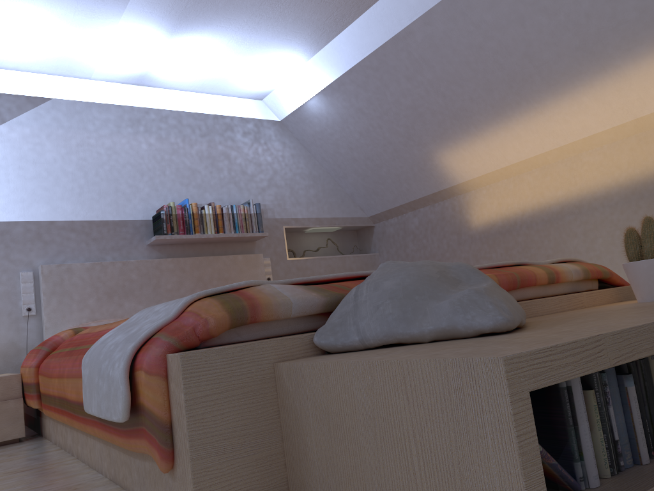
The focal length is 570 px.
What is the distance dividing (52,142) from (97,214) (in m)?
0.58

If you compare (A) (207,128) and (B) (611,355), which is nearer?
(B) (611,355)

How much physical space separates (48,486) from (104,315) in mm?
2269

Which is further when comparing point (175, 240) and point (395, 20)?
point (175, 240)

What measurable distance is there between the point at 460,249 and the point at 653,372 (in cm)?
354

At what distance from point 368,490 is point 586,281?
1.60 metres

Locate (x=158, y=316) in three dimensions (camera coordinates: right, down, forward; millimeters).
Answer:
(-443, 187, 1486)

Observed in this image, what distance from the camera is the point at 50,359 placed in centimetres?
243

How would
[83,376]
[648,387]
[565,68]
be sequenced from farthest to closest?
[565,68]
[83,376]
[648,387]

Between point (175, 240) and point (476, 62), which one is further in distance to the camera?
point (175, 240)

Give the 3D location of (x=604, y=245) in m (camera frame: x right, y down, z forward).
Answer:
(1.77, 0.00, 3.61)

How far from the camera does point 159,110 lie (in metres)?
4.48

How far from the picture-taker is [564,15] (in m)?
3.14

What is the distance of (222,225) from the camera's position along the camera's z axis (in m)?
4.38

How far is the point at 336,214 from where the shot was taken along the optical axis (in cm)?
526

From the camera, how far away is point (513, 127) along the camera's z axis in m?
3.85

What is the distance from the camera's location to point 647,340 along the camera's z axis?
963 mm

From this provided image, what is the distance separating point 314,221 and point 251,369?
154 inches

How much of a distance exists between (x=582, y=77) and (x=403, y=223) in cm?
214

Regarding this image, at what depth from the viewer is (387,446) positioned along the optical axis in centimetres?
96

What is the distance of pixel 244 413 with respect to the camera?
1.22 m

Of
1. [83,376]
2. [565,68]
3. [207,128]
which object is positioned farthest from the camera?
[207,128]

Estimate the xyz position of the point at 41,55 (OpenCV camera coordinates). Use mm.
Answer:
(-1908, -1272, 3790)
